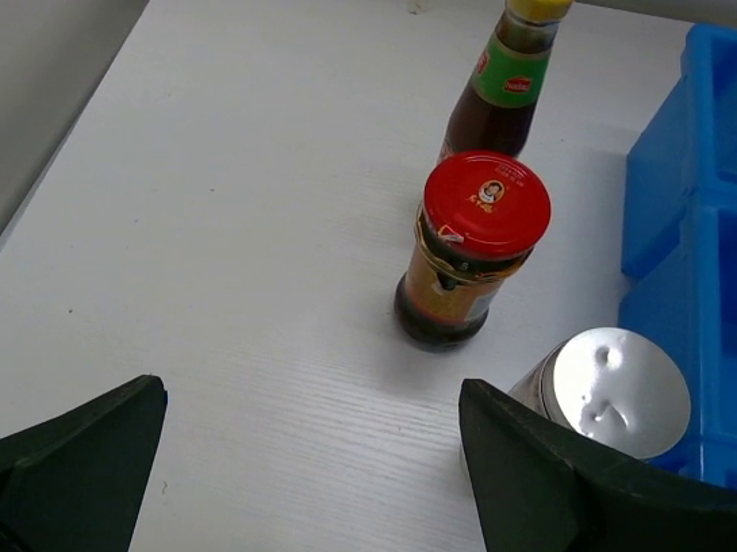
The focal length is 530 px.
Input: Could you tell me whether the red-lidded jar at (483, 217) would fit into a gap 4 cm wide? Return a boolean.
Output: false
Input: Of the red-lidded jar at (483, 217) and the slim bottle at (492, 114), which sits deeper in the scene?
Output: the slim bottle
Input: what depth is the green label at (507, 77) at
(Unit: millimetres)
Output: roughly 294 mm
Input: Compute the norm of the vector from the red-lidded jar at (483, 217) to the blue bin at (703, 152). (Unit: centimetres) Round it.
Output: roughly 17 cm
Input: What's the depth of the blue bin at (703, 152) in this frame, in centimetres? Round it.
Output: roughly 32 cm
